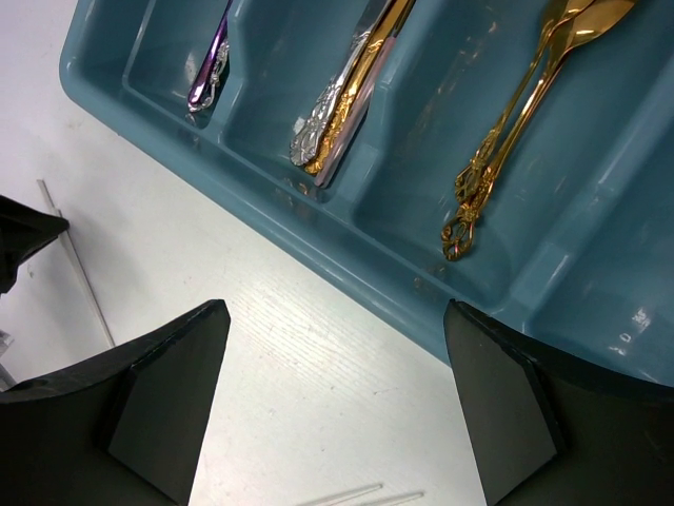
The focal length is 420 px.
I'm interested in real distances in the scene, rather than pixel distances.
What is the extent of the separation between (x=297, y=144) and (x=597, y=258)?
21.9cm

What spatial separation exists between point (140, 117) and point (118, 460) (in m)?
0.273

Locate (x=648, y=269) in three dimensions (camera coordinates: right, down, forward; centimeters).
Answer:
(18.1, 1.0, 23.6)

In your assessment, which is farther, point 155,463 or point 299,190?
point 299,190

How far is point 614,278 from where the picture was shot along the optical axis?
0.242 metres

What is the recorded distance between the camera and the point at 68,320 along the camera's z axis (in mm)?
468

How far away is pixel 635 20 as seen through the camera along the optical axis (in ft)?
0.755

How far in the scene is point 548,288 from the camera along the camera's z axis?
0.709 feet

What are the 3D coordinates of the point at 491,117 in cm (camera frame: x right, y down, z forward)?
(10.1, -8.6, 26.5)

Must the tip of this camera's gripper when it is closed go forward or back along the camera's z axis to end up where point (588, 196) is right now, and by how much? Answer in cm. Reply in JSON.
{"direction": "forward", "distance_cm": 4.1}

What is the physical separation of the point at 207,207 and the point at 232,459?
229 millimetres

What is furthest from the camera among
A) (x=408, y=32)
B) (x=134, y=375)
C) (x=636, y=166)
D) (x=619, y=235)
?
(x=619, y=235)

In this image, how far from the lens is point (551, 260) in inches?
8.45

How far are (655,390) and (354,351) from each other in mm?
260

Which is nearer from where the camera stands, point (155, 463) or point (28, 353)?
point (155, 463)

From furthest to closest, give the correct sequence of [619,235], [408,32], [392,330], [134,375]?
1. [392,330]
2. [619,235]
3. [408,32]
4. [134,375]

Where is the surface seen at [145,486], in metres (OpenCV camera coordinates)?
(-0.040, 0.050, 0.088)

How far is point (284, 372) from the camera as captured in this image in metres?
0.347

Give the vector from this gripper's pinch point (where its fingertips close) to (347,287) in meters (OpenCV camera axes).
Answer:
(0.007, -0.002, 0.074)

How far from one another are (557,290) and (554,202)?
5.5cm

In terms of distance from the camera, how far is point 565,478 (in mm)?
71

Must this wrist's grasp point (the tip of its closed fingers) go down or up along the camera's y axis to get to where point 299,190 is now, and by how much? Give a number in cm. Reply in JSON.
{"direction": "up", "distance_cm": 6.2}

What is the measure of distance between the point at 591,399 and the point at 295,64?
0.304m

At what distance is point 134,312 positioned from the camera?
1.384 ft

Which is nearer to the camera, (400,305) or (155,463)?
(155,463)

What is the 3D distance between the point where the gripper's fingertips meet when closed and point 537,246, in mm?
133

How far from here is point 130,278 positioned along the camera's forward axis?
0.424 m
